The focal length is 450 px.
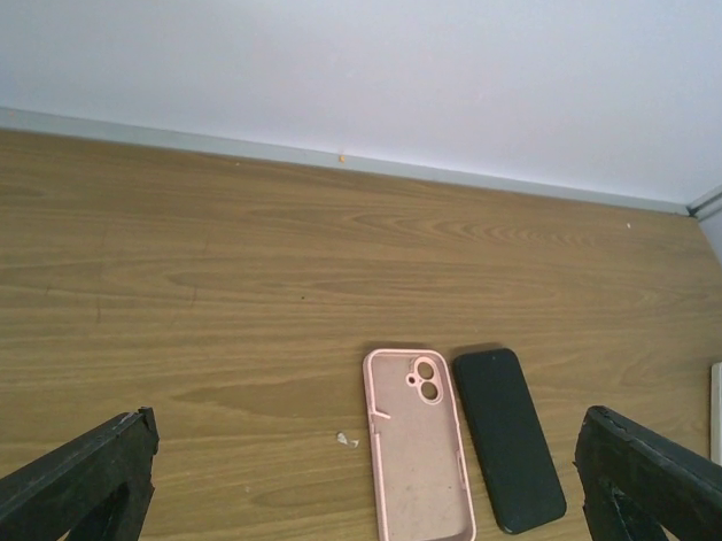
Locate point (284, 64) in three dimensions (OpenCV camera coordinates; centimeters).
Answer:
(-6.3, -17.0, 37.3)

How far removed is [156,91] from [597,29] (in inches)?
15.07

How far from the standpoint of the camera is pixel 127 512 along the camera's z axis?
8.4cm

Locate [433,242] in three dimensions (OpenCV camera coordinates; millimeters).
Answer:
(74, -28, 465)

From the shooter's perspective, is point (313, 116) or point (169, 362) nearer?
point (169, 362)

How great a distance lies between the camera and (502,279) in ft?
1.568

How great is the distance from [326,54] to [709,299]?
608 mm

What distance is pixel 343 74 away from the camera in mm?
393

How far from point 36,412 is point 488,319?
370 mm

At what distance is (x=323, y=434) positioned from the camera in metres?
0.332

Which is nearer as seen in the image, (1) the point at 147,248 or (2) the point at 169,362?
(2) the point at 169,362

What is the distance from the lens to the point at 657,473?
6.9 centimetres

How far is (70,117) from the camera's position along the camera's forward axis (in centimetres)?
38.3

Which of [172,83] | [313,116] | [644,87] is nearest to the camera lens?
[172,83]

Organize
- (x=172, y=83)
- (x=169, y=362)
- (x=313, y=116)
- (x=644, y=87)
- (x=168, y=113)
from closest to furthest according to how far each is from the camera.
1. (x=169, y=362)
2. (x=172, y=83)
3. (x=168, y=113)
4. (x=313, y=116)
5. (x=644, y=87)

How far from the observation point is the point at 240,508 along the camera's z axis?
29.0 centimetres

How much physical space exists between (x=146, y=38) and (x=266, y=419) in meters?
0.294

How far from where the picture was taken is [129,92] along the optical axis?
1.220 ft

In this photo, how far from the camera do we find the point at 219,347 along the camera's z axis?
333mm

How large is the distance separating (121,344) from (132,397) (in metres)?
0.039

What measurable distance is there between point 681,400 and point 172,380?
1.741 ft

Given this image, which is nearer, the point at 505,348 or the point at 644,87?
the point at 505,348

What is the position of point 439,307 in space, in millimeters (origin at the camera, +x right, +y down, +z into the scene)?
(74, 35, 429)
